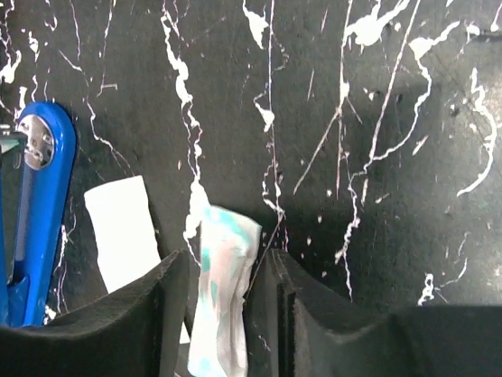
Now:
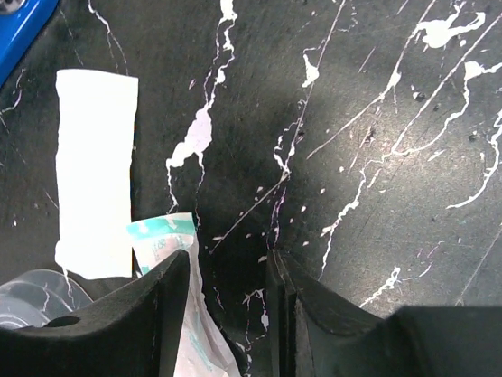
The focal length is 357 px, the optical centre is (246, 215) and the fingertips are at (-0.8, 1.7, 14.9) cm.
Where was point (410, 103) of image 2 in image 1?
[369, 106]
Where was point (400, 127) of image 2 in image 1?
[370, 132]
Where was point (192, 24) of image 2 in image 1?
[163, 118]
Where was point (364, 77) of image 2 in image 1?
[315, 100]
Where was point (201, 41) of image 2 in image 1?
[174, 127]
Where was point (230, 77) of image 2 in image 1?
[205, 147]
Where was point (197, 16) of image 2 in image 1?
[164, 110]
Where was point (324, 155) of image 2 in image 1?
[308, 185]
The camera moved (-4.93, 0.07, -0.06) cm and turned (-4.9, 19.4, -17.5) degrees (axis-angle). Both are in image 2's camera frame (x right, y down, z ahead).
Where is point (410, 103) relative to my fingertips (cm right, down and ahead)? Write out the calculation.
In image 1: (369, 106)
Lens distortion: small
With the camera's turn undone = (369, 106) rotated by (4.9, -19.4, 17.5) degrees = (277, 104)
Disparity in x = 277 - 410 = -133 px
Pixels from centre = 277 - 246 = 31 px
Depth = (focal length * move right - pixels from centre * move ahead) / disparity = (357 * (-4.93) - 31 * (-0.06)) / (-133) = (-1760.01 - (-1.86)) / (-133) = -1758.15 / (-133) = 13.2 cm
Right of the camera = (x - centre x) * depth / focal length = (410 - 246) * 13.2 / 357 = 6.1 cm
Down from the camera = (y - centre y) * depth / focal length = (103 - 215) * 13.2 / 357 = -4.1 cm
From the fingertips = (right, down, depth) - fingertips = (6.1, -4.1, 13.2) - (-0.8, 1.7, 14.9) = (6.9, -5.8, -1.7) cm
Between the fingers? no
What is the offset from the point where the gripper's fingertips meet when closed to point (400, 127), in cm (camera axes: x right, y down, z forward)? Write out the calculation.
In image 1: (370, 132)
Lens distortion: small
With the camera's turn undone = (370, 132) rotated by (4.9, -19.4, 17.5) degrees = (270, 128)
Disparity in x = 270 - 400 = -130 px
Pixels from centre = 270 - 246 = 24 px
Depth = (focal length * move right - pixels from centre * move ahead) / disparity = (357 * (-4.93) - 24 * (-0.06)) / (-130) = (-1760.01 - (-1.44)) / (-130) = -1758.57 / (-130) = 13.5 cm
Right of the camera = (x - centre x) * depth / focal length = (400 - 246) * 13.5 / 357 = 5.8 cm
Down from the camera = (y - centre y) * depth / focal length = (127 - 215) * 13.5 / 357 = -3.3 cm
From the fingertips = (right, down, depth) - fingertips = (5.8, -3.3, 13.5) - (-0.8, 1.7, 14.9) = (6.6, -5.0, -1.4) cm
Between the fingers? no
